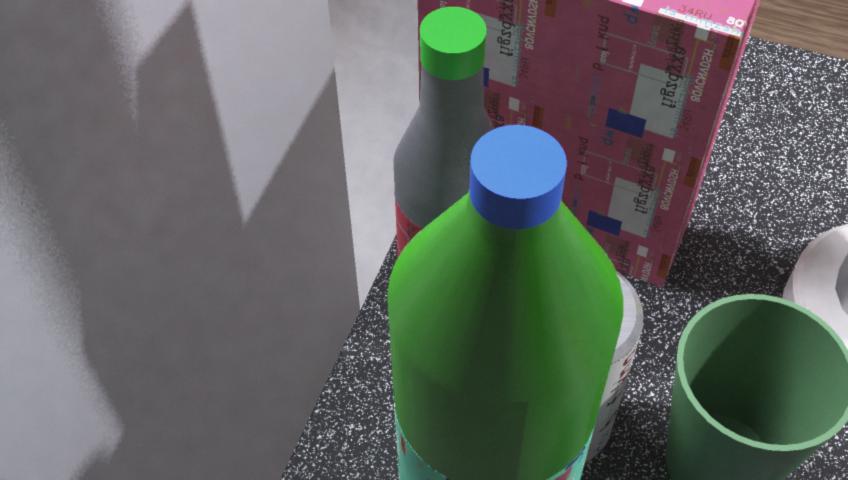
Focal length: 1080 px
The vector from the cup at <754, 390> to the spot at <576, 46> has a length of 22 centimetres.
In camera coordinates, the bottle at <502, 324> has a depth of 36 centimetres.
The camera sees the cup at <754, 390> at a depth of 60 centimetres.
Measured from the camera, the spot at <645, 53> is 54 centimetres away.
